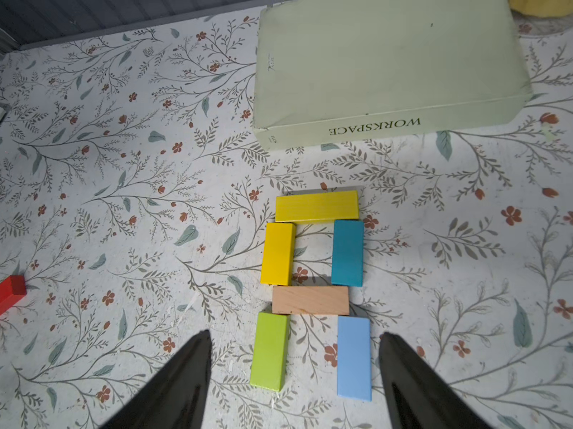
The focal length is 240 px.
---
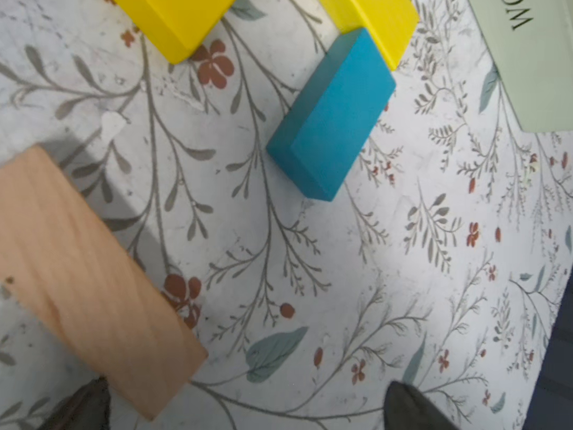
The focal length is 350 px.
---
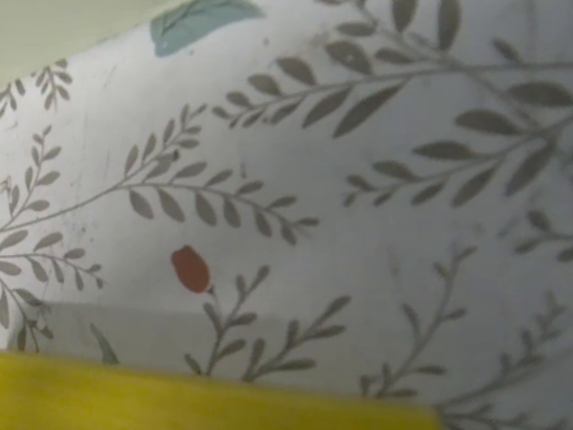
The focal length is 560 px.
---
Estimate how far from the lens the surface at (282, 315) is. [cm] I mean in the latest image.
It's roughly 11.0 cm from the lens.
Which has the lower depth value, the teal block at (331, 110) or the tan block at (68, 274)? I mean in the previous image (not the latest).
It looks like the tan block is nearer.
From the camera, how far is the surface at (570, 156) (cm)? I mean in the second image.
36.1 cm from the camera.
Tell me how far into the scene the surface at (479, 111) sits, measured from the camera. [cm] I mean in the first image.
22.7 cm from the camera.
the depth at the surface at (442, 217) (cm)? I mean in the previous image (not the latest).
The surface at (442, 217) sits about 22.4 cm away.
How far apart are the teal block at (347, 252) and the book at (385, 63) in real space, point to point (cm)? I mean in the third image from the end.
roughly 19.3 cm
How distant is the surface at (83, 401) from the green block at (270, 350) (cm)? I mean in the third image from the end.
~23.0 cm
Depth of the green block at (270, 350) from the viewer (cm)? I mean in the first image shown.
Its depth is about 23.3 cm.
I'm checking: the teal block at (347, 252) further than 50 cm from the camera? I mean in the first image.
No
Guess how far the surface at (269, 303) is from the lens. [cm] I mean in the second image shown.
The surface at (269, 303) sits about 14.4 cm away.
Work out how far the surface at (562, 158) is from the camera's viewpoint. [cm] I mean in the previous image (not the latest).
It's roughly 34.9 cm from the lens.
